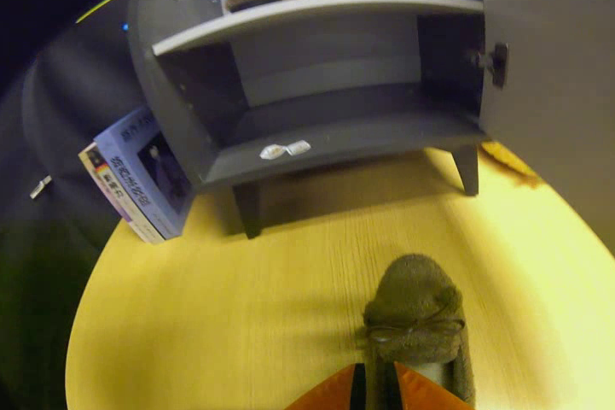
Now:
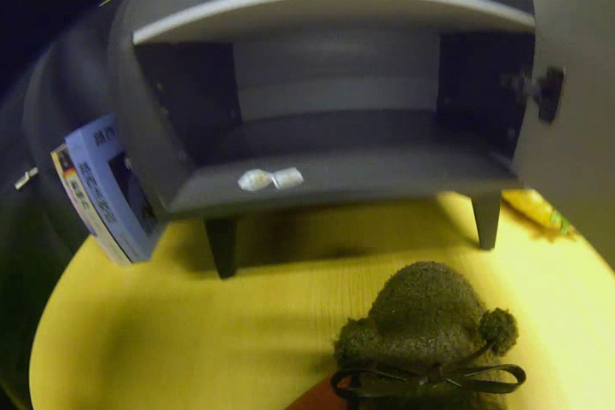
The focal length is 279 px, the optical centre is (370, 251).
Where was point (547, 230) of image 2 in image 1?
[526, 176]
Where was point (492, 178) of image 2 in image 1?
[466, 134]
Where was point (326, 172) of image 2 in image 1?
[328, 140]
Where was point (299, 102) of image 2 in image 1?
[297, 86]
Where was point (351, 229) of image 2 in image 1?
[354, 188]
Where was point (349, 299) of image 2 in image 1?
[357, 247]
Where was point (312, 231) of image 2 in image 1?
[322, 187]
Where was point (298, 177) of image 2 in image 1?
[306, 146]
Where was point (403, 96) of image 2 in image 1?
[390, 72]
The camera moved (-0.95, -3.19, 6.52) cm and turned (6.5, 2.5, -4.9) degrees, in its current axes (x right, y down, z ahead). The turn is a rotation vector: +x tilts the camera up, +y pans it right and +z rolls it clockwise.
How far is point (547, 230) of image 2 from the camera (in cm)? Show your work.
Same point in image 1: (526, 176)
Lens distortion: too large to triangulate
Depth ≈ 36.5 cm
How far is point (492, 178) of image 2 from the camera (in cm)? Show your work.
Same point in image 1: (466, 134)
Lens distortion: too large to triangulate
Depth ≈ 23.6 cm
